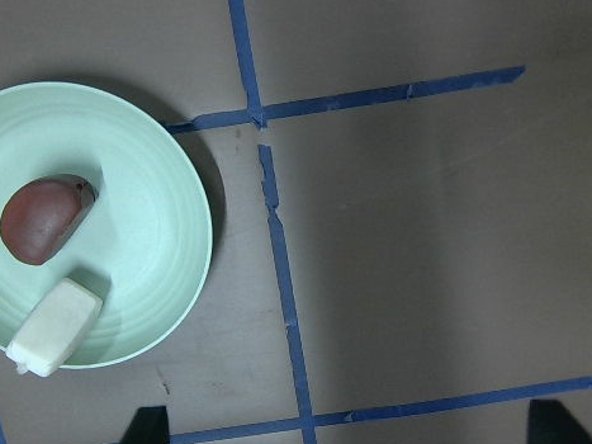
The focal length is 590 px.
proximity winner the spot at pixel (x=377, y=33) vs the spot at pixel (x=27, y=420) - The spot at pixel (x=377, y=33).
line length the spot at pixel (x=377, y=33) to the spot at pixel (x=560, y=249) - 20.3cm.
the spot at pixel (x=538, y=388) depth - 45.0cm.
measured depth of the spot at pixel (x=536, y=289) - 43.2cm.
